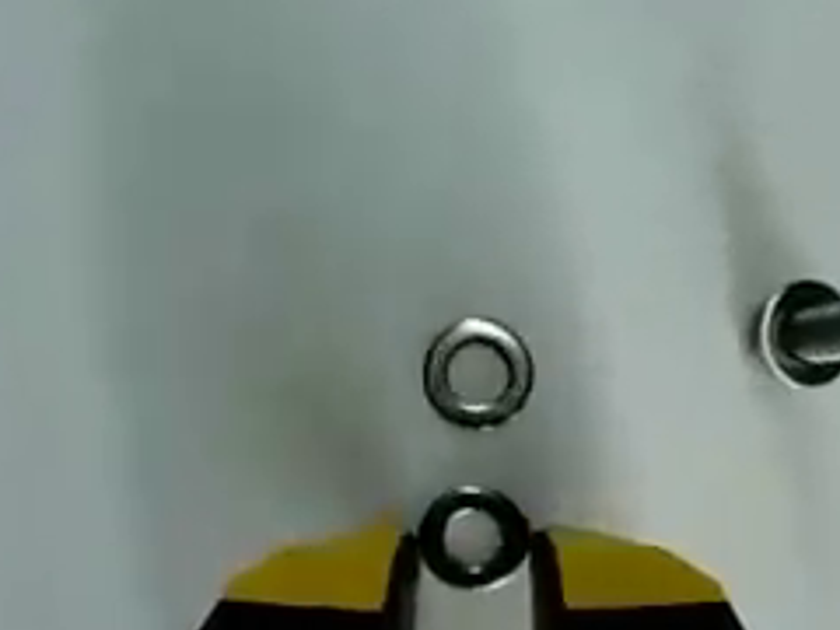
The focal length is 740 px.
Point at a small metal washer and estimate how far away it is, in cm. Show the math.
Location: (477, 334)
Edge pixels: (440, 412), (516, 335)
Span in the image = sqrt((516 - 440)^2 + (412 - 335)^2) = 108 px
Physical span: about 1.9 cm
Depth = focal length * physical span / span in the image = 740 * 1.9 / 108 = 13.0 cm
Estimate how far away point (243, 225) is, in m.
0.131
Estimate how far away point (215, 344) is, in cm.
12.7
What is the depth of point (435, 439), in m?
0.122
